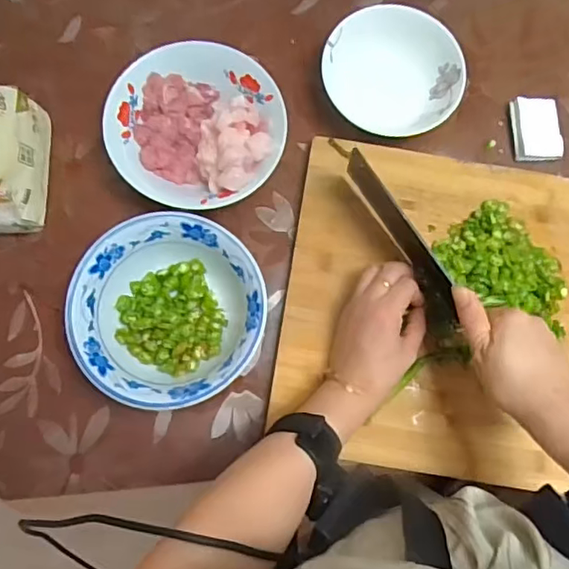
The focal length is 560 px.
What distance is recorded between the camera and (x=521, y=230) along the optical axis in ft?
1.871

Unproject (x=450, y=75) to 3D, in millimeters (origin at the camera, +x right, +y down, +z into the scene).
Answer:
(175, -220, 589)

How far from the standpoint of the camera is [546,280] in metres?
0.549

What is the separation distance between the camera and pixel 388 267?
0.513 m

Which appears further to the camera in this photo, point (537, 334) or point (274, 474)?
point (537, 334)

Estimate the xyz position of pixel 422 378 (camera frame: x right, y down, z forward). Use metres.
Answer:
(0.138, 0.094, 0.557)

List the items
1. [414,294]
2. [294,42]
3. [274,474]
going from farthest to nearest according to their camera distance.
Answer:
[294,42] > [414,294] > [274,474]

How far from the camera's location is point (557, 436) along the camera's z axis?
38.9cm

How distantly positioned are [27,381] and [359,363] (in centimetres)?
33.7

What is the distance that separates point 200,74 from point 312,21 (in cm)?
15.0

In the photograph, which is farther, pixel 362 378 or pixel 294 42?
pixel 294 42

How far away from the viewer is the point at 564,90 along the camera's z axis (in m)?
0.626

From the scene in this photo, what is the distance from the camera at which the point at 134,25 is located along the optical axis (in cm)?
63.4

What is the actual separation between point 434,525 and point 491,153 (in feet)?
1.322

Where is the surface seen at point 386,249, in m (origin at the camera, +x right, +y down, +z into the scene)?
(0.102, -0.036, 0.562)

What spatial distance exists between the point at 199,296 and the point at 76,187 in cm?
18.9

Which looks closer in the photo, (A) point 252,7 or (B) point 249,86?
(B) point 249,86

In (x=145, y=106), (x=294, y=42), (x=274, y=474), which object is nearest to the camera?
(x=274, y=474)

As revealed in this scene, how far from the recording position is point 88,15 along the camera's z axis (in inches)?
25.24

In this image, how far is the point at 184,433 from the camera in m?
0.547

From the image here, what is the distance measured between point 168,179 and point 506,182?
35.0 centimetres

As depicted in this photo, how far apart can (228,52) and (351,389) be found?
1.165 feet

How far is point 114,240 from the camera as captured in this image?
1.721 feet
